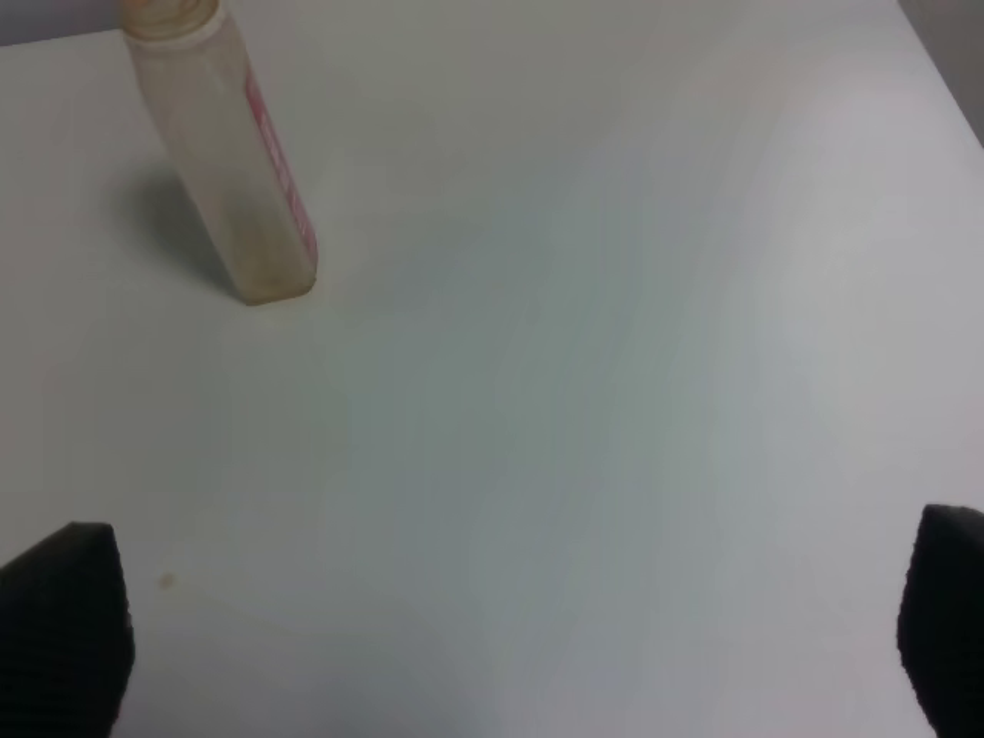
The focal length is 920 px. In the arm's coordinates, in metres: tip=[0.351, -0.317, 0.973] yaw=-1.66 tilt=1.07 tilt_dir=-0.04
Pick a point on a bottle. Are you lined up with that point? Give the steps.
Bottle: pixel (200, 88)
Spot straight below the gripper: below the image
Offset right in the image ≈ -0.114 m
Offset up in the image ≈ 0.239 m
Image right, in the arm's axes = (cos(yaw), sin(yaw)) = (cos(-1.66), sin(-1.66)) = (-0.089, -0.996)
Image up, in the arm's axes = (-sin(yaw), cos(yaw)) = (0.996, -0.089)
Move = offset right · image right + offset up · image up = -0.114 · (-0.089, -0.996) + 0.239 · (0.996, -0.089) = (0.248, 0.092) m
New position = tip + move = (0.351, -0.317) + (0.248, 0.092) = (0.599, -0.225) m
Distance to move = √(0.248² + 0.092²) = 0.265 m
Lined up (within 0.02 m)? 0.265 ≥ 0.02, so no
